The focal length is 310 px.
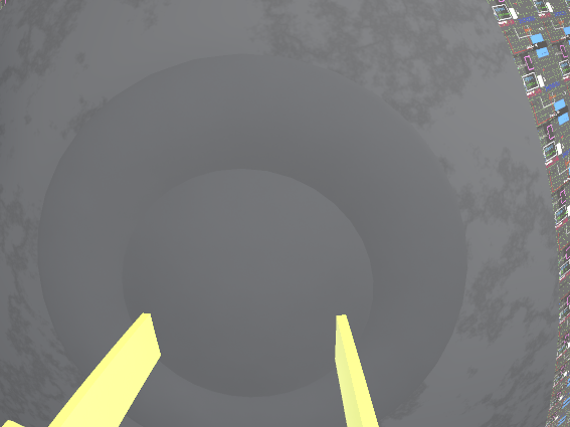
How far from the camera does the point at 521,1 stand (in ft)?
3.111

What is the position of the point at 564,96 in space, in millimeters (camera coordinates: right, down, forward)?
(1412, -604, 1047)

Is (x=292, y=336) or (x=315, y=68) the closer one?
(x=315, y=68)

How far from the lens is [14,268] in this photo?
0.147 metres

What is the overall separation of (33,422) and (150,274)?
236 millimetres

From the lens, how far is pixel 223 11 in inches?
5.03

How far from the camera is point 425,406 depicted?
181 mm

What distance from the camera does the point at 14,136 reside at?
132 mm

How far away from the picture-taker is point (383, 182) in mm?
136

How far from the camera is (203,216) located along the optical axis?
0.469 ft

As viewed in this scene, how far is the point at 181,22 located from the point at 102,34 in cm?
4.5

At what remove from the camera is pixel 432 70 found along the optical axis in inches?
5.40

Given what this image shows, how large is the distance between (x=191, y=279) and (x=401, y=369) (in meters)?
0.128

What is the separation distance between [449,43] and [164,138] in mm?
153

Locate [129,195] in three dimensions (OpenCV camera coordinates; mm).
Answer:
(-74, -9, 135)

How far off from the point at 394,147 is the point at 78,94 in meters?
0.161

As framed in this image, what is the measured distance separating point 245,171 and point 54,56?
0.432 feet

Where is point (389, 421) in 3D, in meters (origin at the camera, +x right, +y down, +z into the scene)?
(0.075, 0.151, 0.182)

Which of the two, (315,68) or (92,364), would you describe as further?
(92,364)

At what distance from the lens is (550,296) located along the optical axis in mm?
170
